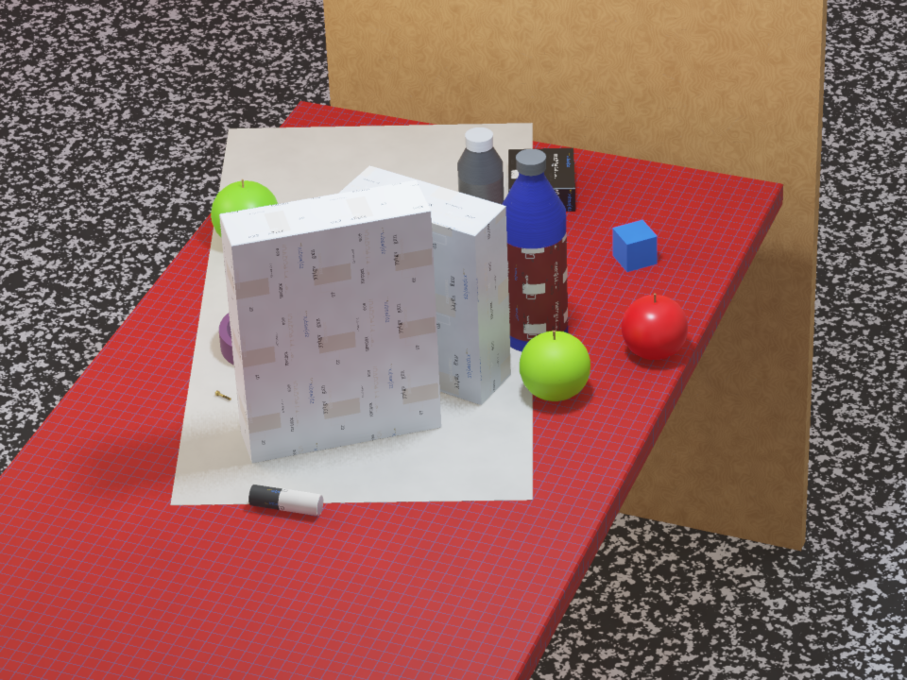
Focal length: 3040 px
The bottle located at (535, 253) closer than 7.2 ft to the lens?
no
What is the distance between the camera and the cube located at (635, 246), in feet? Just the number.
10.6
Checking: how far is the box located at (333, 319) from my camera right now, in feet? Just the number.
9.6
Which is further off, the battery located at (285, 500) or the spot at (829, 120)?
spot at (829, 120)
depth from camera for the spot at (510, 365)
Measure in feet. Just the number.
10.2
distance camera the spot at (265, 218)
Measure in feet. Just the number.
9.5
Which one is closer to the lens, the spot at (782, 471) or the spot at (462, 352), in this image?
spot at (462, 352)
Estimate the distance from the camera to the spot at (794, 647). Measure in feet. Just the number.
12.0
